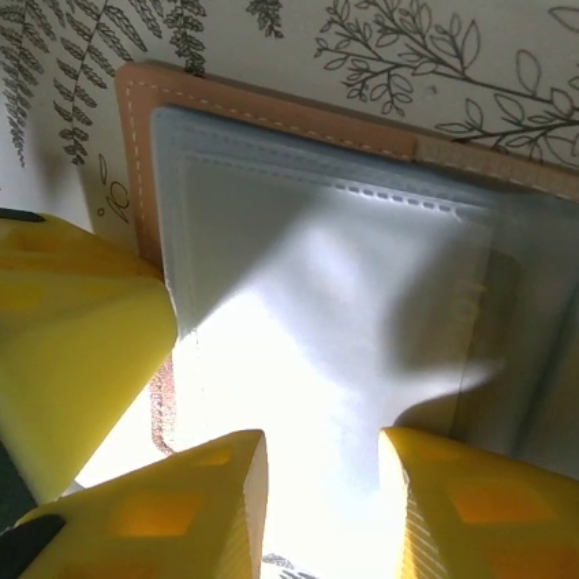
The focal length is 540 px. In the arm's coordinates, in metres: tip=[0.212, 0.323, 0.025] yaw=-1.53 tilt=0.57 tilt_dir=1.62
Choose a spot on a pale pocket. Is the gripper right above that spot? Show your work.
Pale pocket: pixel (332, 266)
Going straight down, the gripper lands at: (354, 420)
Offset right in the picture ≈ -0.004 m
Offset up in the picture ≈ 0.032 m
Picture right, in the arm's axes = (cos(yaw), sin(yaw)) = (cos(-1.53), sin(-1.53)) = (0.041, -0.999)
Picture up, in the arm's axes = (-sin(yaw), cos(yaw)) = (0.999, 0.041)
Move = offset right × picture right + offset up × picture up = -0.004 × (0.041, -0.999) + 0.032 × (0.999, 0.041) = (0.032, 0.005) m
Target = tip + move = (0.212, 0.323) + (0.032, 0.005) = (0.244, 0.328) m
Distance to move = √(0.032² + 0.005²) = 0.032 m
Lined up (within 0.02 m)? 0.032 ≥ 0.02, so no
